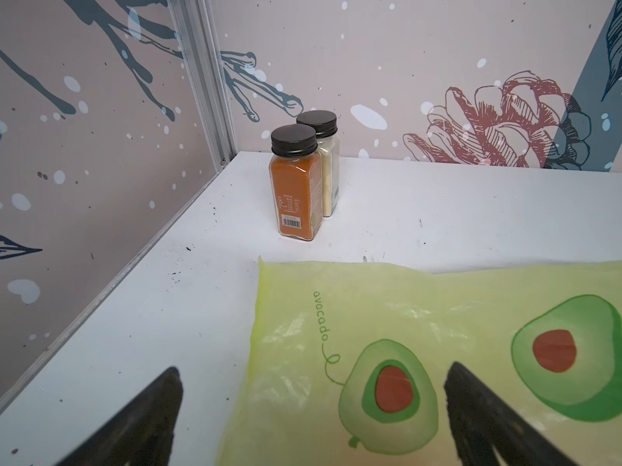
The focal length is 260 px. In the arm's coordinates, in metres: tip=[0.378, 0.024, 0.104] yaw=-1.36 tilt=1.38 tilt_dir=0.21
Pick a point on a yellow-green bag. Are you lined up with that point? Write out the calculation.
Yellow-green bag: pixel (566, 336)
Where the gripper would land if lowered vertically: (314, 456)
Gap right in the picture ≈ 0.193 m
Gap up in the picture ≈ 0.064 m
Picture right, in the arm's axes = (cos(yaw), sin(yaw)) = (cos(-1.36), sin(-1.36)) = (0.209, -0.978)
Picture up, in the arm's axes = (-sin(yaw), cos(yaw)) = (0.978, 0.209)
Move = gap right * picture right + gap up * picture up = 0.193 * (0.209, -0.978) + 0.064 * (0.978, 0.209) = (0.103, -0.175) m
Goal = tip + move = (0.378, 0.024) + (0.103, -0.175) = (0.481, -0.151) m
Distance to move = sqrt(0.103^2 + (-0.175)^2) = 0.203 m
Lined up (within 0.02 m)? 0.203 >= 0.02, so no
